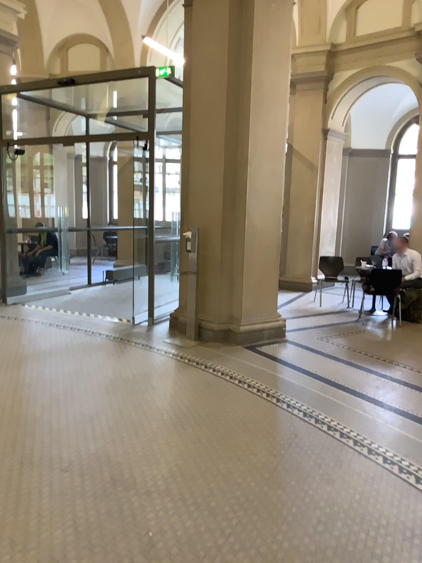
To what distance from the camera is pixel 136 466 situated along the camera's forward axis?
2797mm

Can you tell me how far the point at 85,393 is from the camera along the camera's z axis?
3869mm

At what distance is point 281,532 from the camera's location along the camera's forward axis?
89.0 inches

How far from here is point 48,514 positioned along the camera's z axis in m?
2.34

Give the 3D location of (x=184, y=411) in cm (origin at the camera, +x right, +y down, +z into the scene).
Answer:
(-21, 101, 359)

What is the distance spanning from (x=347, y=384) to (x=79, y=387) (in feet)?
7.86

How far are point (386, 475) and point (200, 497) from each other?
1.14 meters

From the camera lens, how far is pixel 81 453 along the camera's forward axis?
9.62 ft

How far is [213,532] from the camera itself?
2.25 metres

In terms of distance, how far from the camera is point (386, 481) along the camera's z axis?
107 inches

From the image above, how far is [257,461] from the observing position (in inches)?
114

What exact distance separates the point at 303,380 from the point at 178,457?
1.82 m

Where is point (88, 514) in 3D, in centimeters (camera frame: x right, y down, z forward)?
(-62, 118, 236)

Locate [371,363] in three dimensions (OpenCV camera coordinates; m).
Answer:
(1.67, 0.87, 4.90)

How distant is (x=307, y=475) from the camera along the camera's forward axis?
275 cm
